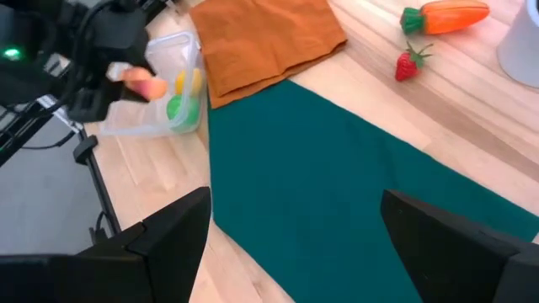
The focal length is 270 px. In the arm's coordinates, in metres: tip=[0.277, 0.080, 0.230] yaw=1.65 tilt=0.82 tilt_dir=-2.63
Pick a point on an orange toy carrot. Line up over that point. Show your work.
Orange toy carrot: at (442, 17)
Where the gripper would land: (362, 237)
Gap right in the picture: about 0.126 m
Gap up in the picture: about 0.251 m
Picture right, in the arm's axes = (cos(yaw), sin(yaw)) = (cos(1.65), sin(1.65)) = (-0.079, 0.997)
Picture up, in the arm's axes = (-sin(yaw), cos(yaw)) = (-0.997, -0.079)
Move = gap right * picture right + gap up * picture up = 0.126 * (-0.079, 0.997) + 0.251 * (-0.997, -0.079) = (-0.260, 0.106) m
Goal = tip + move = (0.277, 0.080) + (-0.260, 0.106) = (0.017, 0.186) m
Length of the move = sqrt((-0.260)^2 + 0.106^2) = 0.281 m
Lined up already (within 0.02 m)? 0.281 >= 0.02, so no
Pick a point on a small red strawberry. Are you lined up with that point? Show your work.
Small red strawberry: at (410, 61)
Where the gripper would land: (362, 237)
Gap right in the picture: about 0.082 m
Gap up in the picture: about 0.199 m
Picture right, in the arm's axes = (cos(yaw), sin(yaw)) = (cos(1.65), sin(1.65)) = (-0.079, 0.997)
Picture up, in the arm's axes = (-sin(yaw), cos(yaw)) = (-0.997, -0.079)
Move = gap right * picture right + gap up * picture up = 0.082 * (-0.079, 0.997) + 0.199 * (-0.997, -0.079) = (-0.205, 0.066) m
Goal = tip + move = (0.277, 0.080) + (-0.205, 0.066) = (0.072, 0.146) m
Length of the move = sqrt((-0.205)^2 + 0.066^2) = 0.215 m
Lined up (within 0.02 m)? 0.215 >= 0.02, so no
